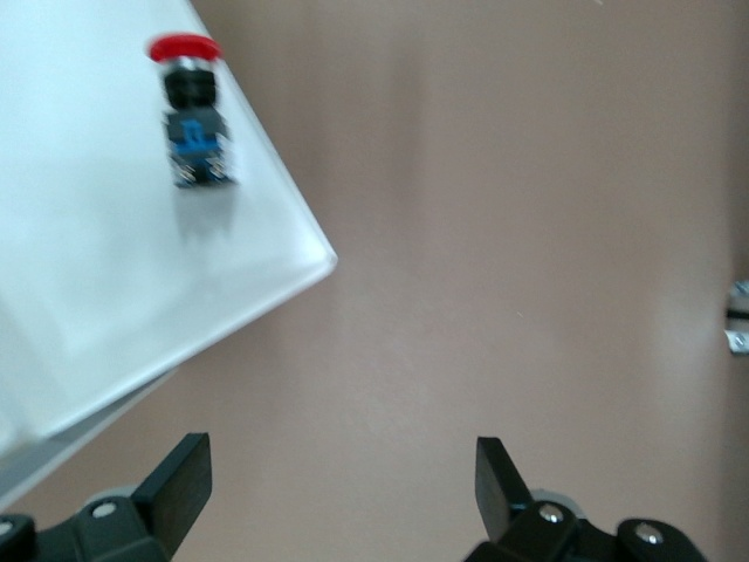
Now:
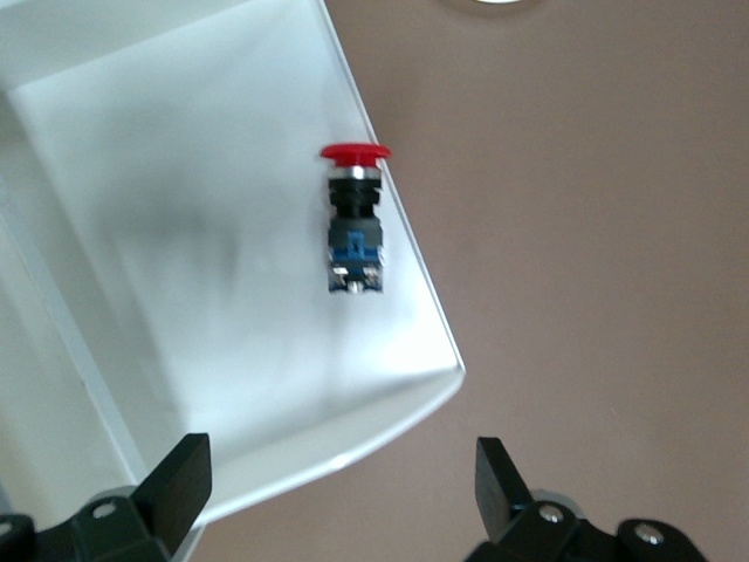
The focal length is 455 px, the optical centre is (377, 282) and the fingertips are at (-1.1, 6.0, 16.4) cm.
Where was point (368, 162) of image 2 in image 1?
[194, 52]
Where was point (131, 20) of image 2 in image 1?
out of view
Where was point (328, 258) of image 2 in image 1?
[170, 152]
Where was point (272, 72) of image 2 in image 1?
out of view
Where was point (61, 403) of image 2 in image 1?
out of view
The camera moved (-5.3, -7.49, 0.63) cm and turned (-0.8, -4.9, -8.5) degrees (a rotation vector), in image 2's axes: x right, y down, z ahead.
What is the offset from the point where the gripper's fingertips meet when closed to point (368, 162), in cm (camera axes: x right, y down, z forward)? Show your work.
In image 1: (194, 52)
Lens distortion: small
With the camera's turn undone = (194, 52) rotated by (0.8, 4.9, 8.5) degrees = (272, 29)
Parallax in y = 29 − 162 = -133 px
Pixels from centre = 29 − 282 = -253 px
Depth = (focal length × move down − pixels from centre × move ahead) / parallax = (455 × (-7.49) − (-253) × 0.63) / (-133) = (-3407.95 − (-159.39)) / (-133) = -3248.56 / (-133) = 24.4 cm
Right of the camera = (x − centre x) × depth / focal length = (368 − 377) × 24.4 / 455 = -0.5 cm
Down from the camera = (y − centre y) × depth / focal length = (162 − 282) × 24.4 / 455 = -6.4 cm
From the fingertips = (right, down, depth) − fingertips = (-0.5, -6.4, 24.4) − (-1.1, 6.0, 16.4) = (0.6, -12.4, 8.0) cm
Between the fingers? no
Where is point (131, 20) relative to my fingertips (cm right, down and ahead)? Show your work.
In image 1: out of view, so can't triangulate
Depth by eye ≈ 25.6 cm
Right of the camera ≈ -14.0 cm
Down from the camera ≈ -15.0 cm
From the fingertips = (right, down, depth) − fingertips = (-14.0, -15.0, 25.6) − (-1.1, 6.0, 16.4) = (-12.9, -21.0, 9.2) cm
Between the fingers? no
